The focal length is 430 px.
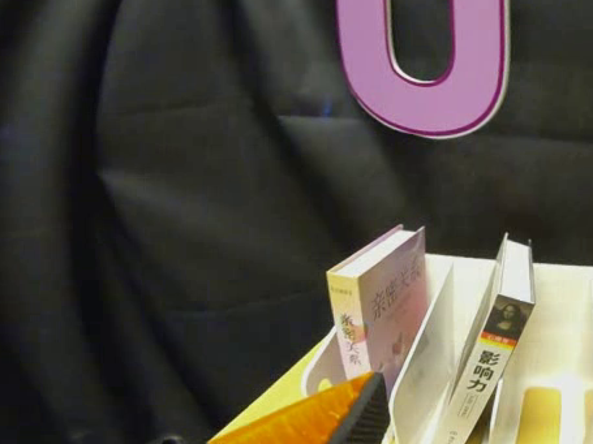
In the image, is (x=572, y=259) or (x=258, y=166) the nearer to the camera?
(x=572, y=259)

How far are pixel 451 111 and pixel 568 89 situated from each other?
13.8 centimetres

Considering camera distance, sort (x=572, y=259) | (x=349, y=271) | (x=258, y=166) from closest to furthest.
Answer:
(x=349, y=271) < (x=572, y=259) < (x=258, y=166)

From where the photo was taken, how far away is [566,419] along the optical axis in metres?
0.344

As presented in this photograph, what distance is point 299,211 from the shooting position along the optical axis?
63.3 cm

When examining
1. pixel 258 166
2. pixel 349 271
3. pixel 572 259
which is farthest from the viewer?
pixel 258 166

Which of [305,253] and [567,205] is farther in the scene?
[305,253]

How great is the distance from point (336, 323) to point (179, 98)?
43.8 centimetres

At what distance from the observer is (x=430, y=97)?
1.448 ft

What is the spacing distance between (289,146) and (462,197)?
0.253m

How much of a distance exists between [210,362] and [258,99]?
51.0cm

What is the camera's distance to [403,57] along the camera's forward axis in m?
0.445

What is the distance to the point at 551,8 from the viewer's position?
12.92 inches

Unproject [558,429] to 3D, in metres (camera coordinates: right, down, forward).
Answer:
(0.248, 0.268, 0.338)

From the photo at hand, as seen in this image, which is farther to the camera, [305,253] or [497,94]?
[305,253]

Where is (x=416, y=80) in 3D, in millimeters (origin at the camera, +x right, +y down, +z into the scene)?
(128, -187, 445)

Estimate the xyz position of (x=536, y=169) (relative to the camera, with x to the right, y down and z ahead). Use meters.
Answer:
(0.270, -0.069, 0.414)

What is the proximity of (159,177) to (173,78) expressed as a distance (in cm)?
16.2

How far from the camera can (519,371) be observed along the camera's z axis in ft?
1.369

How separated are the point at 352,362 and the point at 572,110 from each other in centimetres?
37.5

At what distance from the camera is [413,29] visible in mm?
425

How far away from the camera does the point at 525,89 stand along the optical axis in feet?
1.250

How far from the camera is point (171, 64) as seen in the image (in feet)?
1.863
